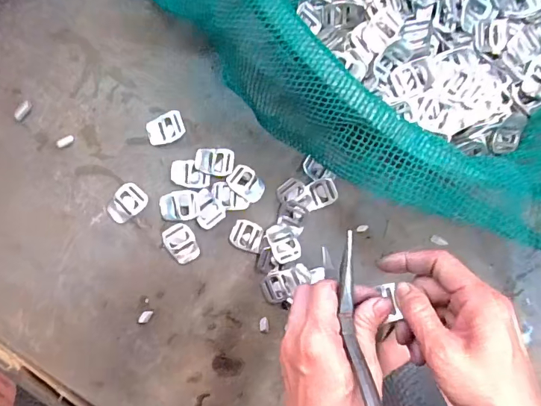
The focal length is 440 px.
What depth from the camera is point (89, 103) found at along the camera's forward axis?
437mm

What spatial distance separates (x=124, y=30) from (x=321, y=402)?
15.43 inches

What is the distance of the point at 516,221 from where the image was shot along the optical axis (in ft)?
1.058

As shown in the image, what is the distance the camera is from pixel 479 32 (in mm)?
416

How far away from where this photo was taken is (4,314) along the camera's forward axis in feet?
1.343

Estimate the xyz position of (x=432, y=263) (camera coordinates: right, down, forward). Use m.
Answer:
(0.106, 0.040, 0.294)

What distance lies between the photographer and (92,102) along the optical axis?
438mm

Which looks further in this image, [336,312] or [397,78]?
[397,78]

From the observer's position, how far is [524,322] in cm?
49.9

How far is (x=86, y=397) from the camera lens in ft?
1.361

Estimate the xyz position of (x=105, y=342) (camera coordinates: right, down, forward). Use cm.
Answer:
(-16.2, 13.7, 42.0)

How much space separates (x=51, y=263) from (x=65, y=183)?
80 mm

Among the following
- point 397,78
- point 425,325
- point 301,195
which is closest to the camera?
point 425,325

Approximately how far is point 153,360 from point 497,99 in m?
0.409

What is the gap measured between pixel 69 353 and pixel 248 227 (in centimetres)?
21.5

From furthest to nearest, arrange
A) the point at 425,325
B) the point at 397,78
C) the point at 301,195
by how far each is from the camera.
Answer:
the point at 301,195
the point at 397,78
the point at 425,325

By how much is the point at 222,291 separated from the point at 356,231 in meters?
0.154

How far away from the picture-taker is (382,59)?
40.6 cm

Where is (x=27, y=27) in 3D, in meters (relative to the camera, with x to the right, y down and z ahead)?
(-0.245, -0.177, 0.427)

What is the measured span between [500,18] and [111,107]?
38.6cm

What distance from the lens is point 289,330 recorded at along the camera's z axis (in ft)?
0.973

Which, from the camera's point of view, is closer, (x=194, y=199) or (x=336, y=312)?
(x=336, y=312)

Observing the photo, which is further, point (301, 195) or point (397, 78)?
point (301, 195)
